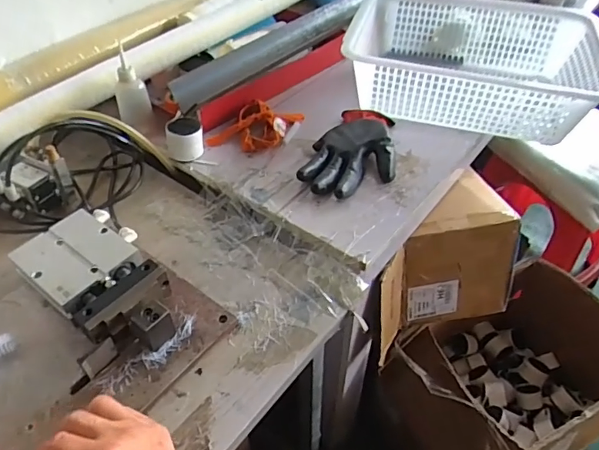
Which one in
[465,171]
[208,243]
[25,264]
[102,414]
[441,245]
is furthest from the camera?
[465,171]

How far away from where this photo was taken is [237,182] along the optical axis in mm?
655

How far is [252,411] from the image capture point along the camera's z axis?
45.1 cm

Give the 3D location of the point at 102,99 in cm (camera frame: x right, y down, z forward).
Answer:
(-29.5, -18.8, 71.0)

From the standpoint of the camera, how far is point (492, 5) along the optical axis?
856 mm

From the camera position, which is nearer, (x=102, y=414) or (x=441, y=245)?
(x=102, y=414)

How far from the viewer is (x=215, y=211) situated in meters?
0.637

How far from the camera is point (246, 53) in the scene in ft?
2.476

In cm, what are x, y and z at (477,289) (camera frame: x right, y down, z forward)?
(32.7, 11.8, 87.0)

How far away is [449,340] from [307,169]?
0.753 m

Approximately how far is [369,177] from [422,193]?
77 millimetres

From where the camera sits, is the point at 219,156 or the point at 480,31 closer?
the point at 219,156

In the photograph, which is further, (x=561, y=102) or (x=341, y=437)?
(x=341, y=437)

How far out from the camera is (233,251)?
59.2 centimetres

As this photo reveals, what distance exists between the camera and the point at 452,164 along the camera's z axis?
694 millimetres

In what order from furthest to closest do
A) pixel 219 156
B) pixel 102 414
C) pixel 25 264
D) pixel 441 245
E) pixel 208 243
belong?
pixel 441 245 → pixel 219 156 → pixel 208 243 → pixel 25 264 → pixel 102 414

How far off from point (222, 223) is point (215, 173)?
8.5cm

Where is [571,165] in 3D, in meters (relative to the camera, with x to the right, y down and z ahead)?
(0.622, -0.136, 1.085)

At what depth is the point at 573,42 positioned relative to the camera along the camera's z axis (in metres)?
0.808

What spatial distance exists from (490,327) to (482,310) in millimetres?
313

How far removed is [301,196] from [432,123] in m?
0.260

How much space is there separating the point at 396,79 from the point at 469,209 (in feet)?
0.880

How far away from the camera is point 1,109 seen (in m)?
0.686
